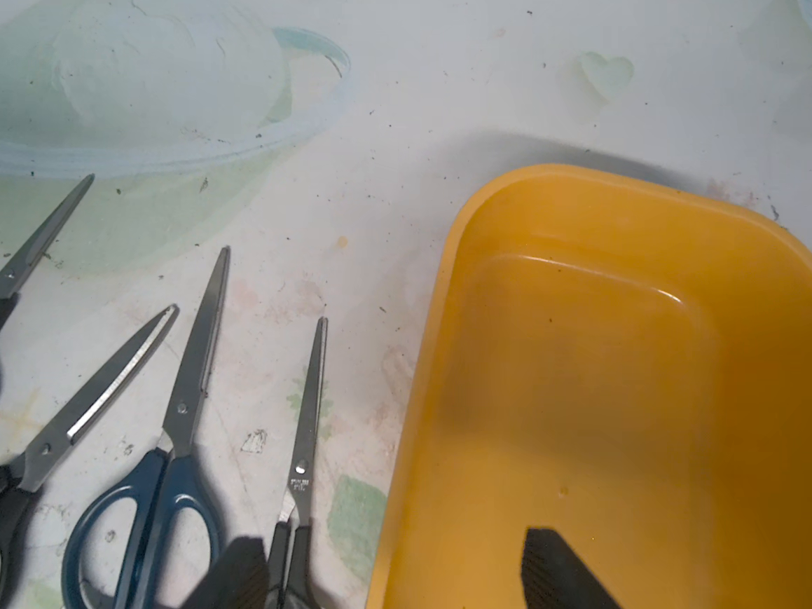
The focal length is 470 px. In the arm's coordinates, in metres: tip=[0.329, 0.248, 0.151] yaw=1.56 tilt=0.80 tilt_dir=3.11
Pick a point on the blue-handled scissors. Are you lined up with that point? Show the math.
Blue-handled scissors: at (162, 484)
Where the gripper would land if lowered straight down: (378, 497)
Error right in the image ≈ -0.102 m
Error up in the image ≈ 0.005 m
Image right, in the arm's axes = (cos(yaw), sin(yaw)) = (cos(1.56), sin(1.56)) = (0.011, 1.000)
Image up, in the arm's axes = (-sin(yaw), cos(yaw)) = (-1.000, 0.011)
Move = error right × image right + error up × image up = -0.102 × (0.011, 1.000) + 0.005 × (-1.000, 0.011) = (-0.006, -0.102) m
Target = tip + move = (0.329, 0.248) + (-0.006, -0.102) = (0.323, 0.146) m
Length of the move = √((-0.006)² + (-0.102)²) = 0.102 m
Lined up (within 0.02 m)? 0.102 ≥ 0.02, so no
